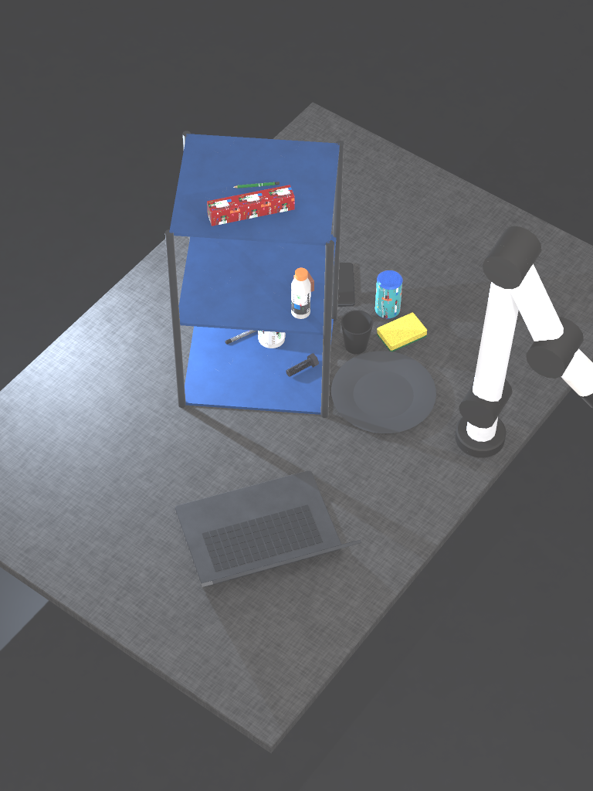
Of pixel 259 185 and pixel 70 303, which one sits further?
pixel 70 303

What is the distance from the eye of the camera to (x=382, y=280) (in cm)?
445.1

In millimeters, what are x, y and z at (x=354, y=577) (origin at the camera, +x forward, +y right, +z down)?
(4049, 135, 422)

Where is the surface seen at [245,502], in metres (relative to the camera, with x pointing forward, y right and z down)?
(4.161, -0.121, 0.255)

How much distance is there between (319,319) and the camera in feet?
13.499

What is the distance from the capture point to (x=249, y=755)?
4569 mm

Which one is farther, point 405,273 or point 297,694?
point 405,273

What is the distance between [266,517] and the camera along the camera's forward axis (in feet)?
13.565

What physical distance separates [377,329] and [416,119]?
69.70 inches

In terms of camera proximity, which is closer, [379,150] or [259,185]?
[259,185]

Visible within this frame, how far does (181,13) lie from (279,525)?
2.859 m

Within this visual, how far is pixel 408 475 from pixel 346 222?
33.56 inches

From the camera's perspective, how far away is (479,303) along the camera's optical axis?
4.566 meters

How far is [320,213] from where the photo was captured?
3.901m

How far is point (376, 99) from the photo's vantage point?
611.1 cm

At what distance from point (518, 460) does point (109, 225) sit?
1.583 metres

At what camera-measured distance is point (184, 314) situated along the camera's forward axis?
13.524 ft
